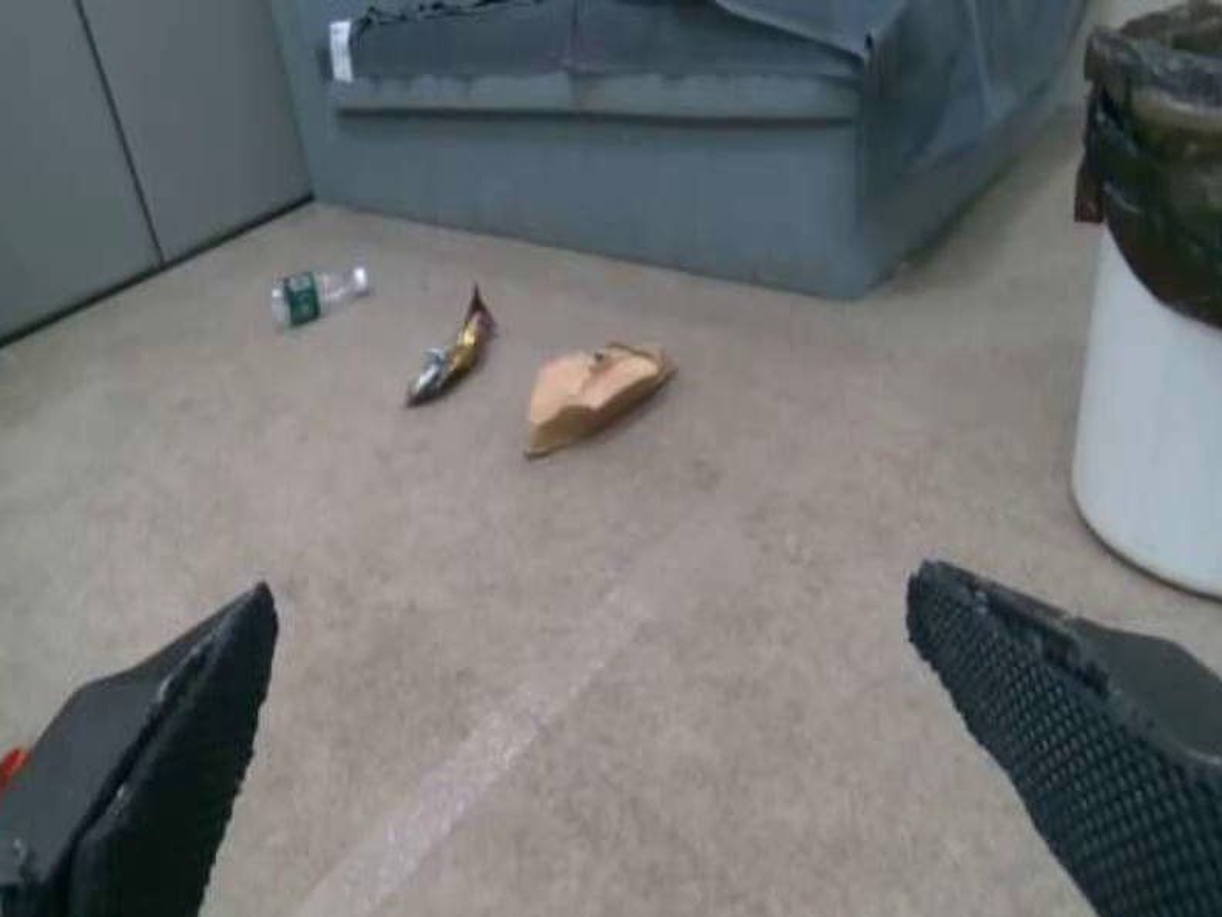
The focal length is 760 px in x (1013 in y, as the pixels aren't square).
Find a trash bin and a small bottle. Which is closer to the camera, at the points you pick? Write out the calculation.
Trash bin: pixel (1171, 476), depth ≈ 51.3 cm
Small bottle: pixel (301, 298), depth ≈ 121.1 cm
Comparison: 51.3 < 121.1
Closer: trash bin
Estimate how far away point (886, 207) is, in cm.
90.5
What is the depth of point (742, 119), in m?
0.939
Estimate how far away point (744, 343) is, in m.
0.927
